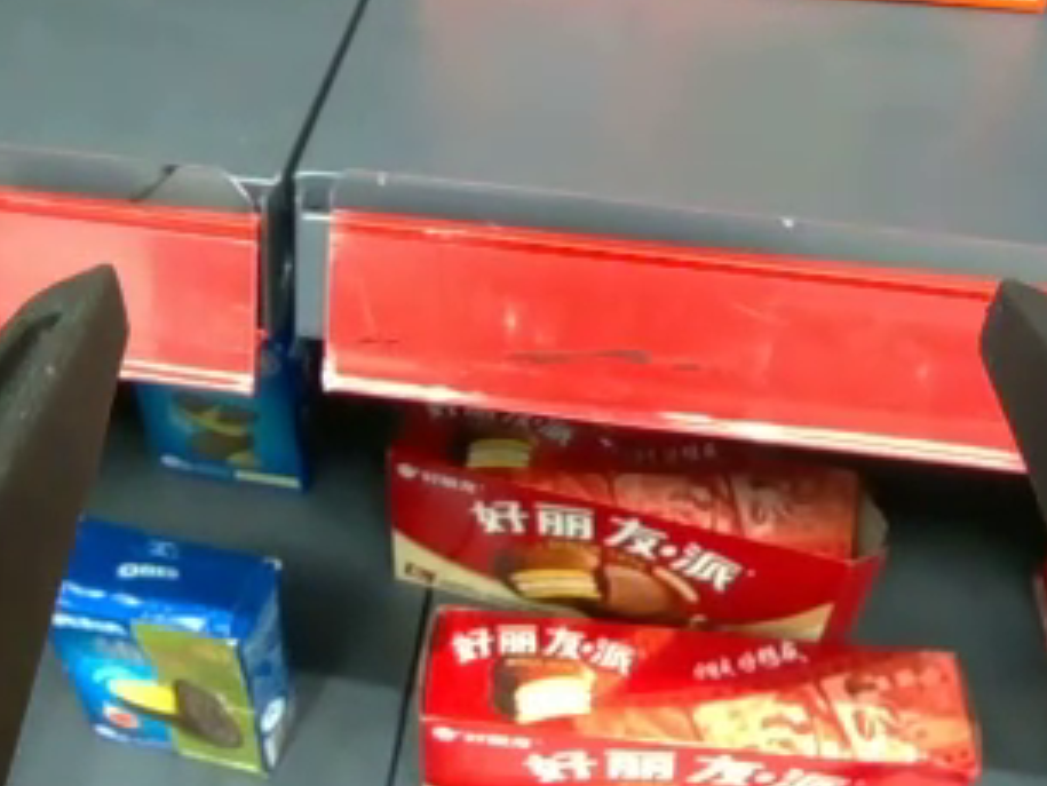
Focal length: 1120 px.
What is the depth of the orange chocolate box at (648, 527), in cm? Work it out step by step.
True size ≈ 22.3 cm
Edges: (394, 495), (881, 557)
Size in pixels = √((881 - 394)² + (557 - 495)²) = 491 px
Depth = focal length × true size / size in pixels = 1120 × 22.3 / 491 = 50.9 cm
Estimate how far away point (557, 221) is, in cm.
21.2
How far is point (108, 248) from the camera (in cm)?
22.1
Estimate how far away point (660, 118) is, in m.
0.231
